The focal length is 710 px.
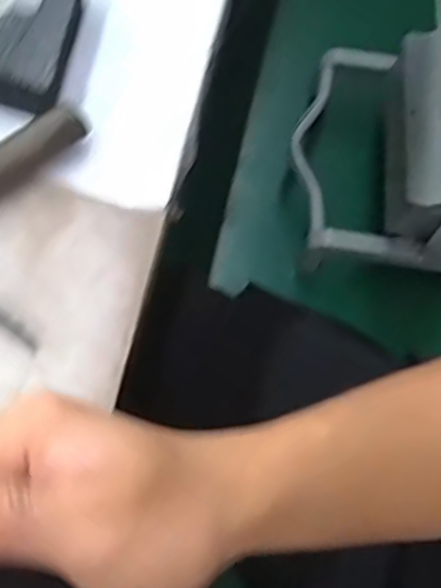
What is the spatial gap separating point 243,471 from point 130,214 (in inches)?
6.26

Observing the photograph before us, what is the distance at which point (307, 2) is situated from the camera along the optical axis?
115.0 cm

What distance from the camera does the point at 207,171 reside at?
1.22 m

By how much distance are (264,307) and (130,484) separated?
14.16 inches

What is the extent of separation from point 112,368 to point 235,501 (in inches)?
4.18

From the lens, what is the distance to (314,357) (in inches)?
22.61

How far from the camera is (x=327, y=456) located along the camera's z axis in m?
0.28

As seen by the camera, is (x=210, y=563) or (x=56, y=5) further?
(x=56, y=5)

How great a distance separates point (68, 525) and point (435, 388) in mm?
178

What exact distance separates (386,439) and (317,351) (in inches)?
10.63

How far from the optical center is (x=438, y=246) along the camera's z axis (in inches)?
43.15

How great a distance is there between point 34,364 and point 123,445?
10.6 cm

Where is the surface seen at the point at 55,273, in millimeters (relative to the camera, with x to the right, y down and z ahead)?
(-85, -11, 354)

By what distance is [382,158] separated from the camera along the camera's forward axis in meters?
1.27

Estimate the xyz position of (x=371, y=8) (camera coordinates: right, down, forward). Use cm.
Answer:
(23.5, -44.9, 113.1)

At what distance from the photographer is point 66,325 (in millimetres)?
345

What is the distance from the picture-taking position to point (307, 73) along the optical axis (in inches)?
48.67

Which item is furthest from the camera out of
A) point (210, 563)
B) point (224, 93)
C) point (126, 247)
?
point (224, 93)

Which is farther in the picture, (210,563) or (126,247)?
(126,247)

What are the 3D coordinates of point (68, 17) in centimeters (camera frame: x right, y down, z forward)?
(-8.7, -15.8, 39.1)

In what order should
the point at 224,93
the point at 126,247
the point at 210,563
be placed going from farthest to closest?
1. the point at 224,93
2. the point at 126,247
3. the point at 210,563

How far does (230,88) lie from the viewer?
1230 mm
